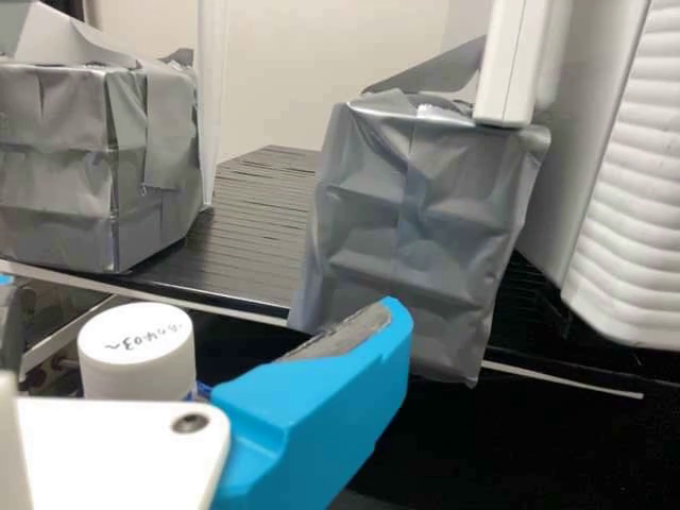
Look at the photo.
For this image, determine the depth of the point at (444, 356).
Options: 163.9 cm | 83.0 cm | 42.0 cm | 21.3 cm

21.3 cm

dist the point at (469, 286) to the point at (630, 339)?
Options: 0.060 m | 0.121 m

0.060 m

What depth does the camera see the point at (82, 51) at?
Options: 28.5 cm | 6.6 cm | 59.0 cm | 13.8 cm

28.5 cm

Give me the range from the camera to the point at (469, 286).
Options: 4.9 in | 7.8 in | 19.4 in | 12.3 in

7.8 in

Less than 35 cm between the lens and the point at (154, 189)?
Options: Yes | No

Yes

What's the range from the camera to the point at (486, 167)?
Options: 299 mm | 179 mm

179 mm

